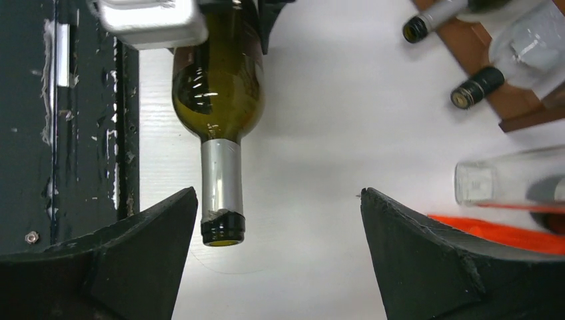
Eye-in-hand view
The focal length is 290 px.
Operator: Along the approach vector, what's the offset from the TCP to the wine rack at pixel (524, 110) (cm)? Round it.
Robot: 17
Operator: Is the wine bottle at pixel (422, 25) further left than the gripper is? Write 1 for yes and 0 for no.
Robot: 0
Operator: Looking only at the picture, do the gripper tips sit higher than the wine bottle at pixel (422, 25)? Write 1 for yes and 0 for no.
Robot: 0
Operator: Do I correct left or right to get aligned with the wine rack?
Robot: right
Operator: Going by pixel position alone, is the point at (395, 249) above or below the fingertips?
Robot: below
